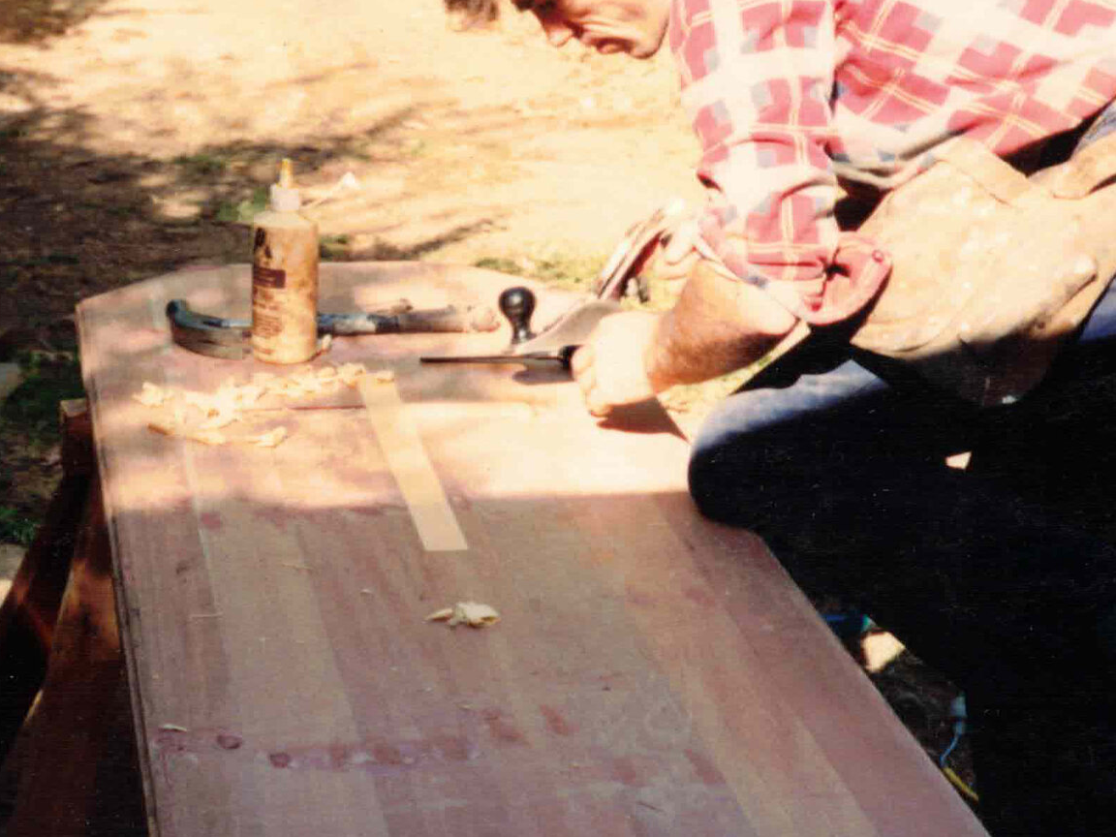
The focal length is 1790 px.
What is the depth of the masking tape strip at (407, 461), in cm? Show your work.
Edge pixels: (370, 373), (448, 552)
Actual span ~ 28.0 cm
Apparent span = sqrt((448 - 370)**2 + (552 - 373)**2) = 195 px
Depth = focal length * actual span / apparent span = 1790 * 28.0 / 195 = 257.0 cm
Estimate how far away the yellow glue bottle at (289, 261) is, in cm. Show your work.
Edge pixels: (288, 160), (284, 365)
Actual span ~ 32.3 cm
Apparent span = sqrt((288 - 284)**2 + (365 - 160)**2) = 205 px
Depth = focal length * actual span / apparent span = 1790 * 32.3 / 205 = 282.0 cm
